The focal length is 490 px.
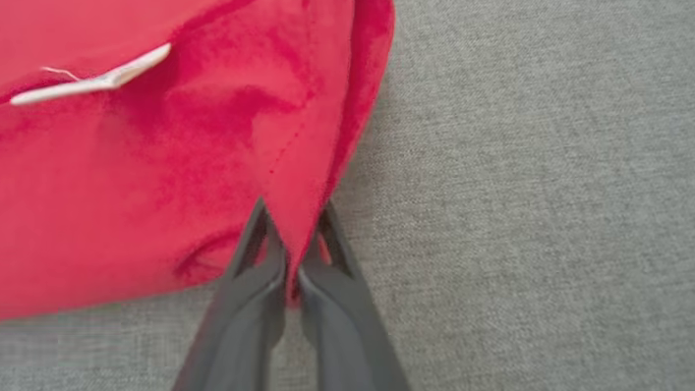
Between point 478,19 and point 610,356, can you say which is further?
point 478,19

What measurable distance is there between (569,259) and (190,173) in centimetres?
11.0

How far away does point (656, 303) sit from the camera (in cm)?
12.2

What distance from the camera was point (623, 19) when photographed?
17.2 centimetres

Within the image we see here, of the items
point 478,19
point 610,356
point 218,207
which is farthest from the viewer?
point 478,19

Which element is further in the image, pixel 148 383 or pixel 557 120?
pixel 557 120

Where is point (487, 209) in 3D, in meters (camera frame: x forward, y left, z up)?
(0.138, -0.039, -0.004)

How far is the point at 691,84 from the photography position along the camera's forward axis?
0.509 feet

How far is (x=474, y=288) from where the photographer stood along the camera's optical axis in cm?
12.7

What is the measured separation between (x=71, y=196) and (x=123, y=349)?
0.053 metres

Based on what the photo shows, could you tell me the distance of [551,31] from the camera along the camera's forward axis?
17.1 centimetres

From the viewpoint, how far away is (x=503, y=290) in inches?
4.97

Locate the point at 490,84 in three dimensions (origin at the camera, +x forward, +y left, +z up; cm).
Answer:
(16.1, -4.6, 3.6)

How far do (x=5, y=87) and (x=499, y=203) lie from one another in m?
0.176

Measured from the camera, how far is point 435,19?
18.0 cm

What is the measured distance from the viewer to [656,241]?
0.427ft

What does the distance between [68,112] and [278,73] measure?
0.078 m

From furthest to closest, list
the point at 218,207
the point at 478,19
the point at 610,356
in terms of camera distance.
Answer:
1. the point at 478,19
2. the point at 218,207
3. the point at 610,356

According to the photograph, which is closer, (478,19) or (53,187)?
(53,187)

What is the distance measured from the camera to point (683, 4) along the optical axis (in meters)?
0.174

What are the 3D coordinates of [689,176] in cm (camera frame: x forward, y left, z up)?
(13.9, -9.4, 0.5)

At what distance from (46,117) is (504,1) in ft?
0.560

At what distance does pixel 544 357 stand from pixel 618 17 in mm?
124
